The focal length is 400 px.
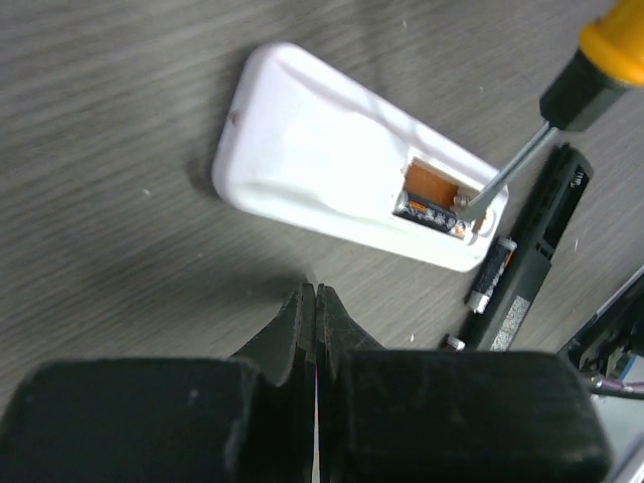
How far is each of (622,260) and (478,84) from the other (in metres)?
0.263

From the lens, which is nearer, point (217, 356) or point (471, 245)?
point (217, 356)

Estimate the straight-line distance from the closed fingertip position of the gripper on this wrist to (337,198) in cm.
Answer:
4.1

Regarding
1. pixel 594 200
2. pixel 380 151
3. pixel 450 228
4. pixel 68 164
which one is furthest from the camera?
pixel 594 200

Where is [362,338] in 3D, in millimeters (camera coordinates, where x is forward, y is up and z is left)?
(92, -22, -9)

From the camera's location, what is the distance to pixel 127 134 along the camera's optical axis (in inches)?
4.14

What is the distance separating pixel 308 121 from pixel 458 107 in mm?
89

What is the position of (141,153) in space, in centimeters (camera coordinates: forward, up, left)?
(10.8, 2.5, 5.0)

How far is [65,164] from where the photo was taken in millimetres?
100

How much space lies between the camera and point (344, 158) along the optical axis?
12.1cm

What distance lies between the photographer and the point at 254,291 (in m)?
0.142

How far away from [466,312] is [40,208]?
20.4 cm

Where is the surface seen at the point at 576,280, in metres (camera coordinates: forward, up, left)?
(0.296, -0.028, -0.191)

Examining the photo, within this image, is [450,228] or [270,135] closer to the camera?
[270,135]

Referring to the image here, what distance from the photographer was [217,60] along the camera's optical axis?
112 mm

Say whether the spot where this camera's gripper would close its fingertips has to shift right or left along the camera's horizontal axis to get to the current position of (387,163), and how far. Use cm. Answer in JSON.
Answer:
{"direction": "right", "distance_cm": 2.5}

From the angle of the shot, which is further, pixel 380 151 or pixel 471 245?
pixel 471 245

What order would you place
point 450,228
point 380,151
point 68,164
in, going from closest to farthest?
point 68,164 → point 380,151 → point 450,228

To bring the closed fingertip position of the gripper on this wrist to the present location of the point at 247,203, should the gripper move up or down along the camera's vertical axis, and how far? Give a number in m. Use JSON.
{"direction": "up", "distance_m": 0.030}

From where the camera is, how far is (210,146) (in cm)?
11.8

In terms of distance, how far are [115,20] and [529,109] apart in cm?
18.8

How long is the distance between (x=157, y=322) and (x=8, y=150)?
62 mm

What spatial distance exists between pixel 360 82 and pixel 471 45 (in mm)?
60

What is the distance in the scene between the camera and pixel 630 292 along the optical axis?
36.1 centimetres

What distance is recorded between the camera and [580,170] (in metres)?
0.225

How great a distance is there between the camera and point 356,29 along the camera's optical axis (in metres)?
0.133

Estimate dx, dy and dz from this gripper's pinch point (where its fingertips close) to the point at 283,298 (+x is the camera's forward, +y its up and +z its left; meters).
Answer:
(0.001, -0.003, 0.012)
